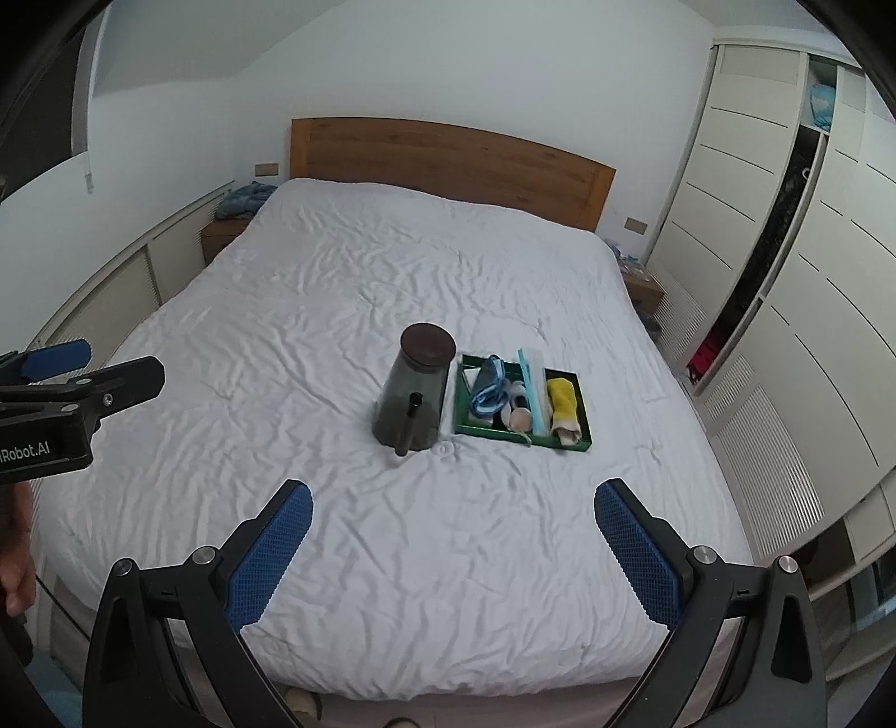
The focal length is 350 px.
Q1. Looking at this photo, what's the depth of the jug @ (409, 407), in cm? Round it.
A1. 55 cm

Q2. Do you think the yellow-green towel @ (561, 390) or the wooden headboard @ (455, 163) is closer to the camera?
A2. The yellow-green towel

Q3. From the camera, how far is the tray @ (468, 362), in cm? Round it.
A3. 84 cm

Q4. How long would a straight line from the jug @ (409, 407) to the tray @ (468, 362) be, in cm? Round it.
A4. 32 cm

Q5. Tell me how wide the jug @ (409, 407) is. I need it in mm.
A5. 104 mm

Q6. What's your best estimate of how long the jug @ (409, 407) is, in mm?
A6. 225 mm

